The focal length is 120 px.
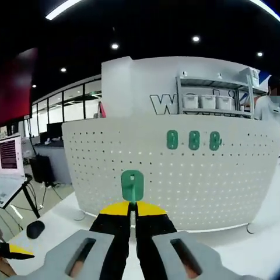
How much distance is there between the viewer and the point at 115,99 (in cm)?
251.9

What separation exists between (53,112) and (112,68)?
3329 millimetres

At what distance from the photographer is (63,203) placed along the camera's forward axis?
1.494 ft

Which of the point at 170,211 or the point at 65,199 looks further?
the point at 65,199

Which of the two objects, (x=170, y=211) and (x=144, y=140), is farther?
(x=170, y=211)

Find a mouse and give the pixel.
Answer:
[33, 229]

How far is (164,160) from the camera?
288 millimetres

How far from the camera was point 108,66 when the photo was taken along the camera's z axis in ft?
8.01

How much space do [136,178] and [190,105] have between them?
209.4cm

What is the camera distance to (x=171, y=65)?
7.720 ft

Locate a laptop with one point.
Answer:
(3, 175)

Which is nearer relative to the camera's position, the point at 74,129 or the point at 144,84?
the point at 74,129

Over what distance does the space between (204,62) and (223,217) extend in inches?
119.36

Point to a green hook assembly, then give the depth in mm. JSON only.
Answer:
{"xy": [131, 185], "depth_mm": 128}

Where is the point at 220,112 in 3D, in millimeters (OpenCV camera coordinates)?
(1749, -600, 2232)

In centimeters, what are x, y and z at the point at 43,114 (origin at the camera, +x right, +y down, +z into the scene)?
(-420.9, -117.2, 412.4)

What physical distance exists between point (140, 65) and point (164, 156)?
9.363ft

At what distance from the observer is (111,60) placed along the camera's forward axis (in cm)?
240.2

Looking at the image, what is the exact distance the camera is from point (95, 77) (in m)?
3.29

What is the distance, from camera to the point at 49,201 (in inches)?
54.75
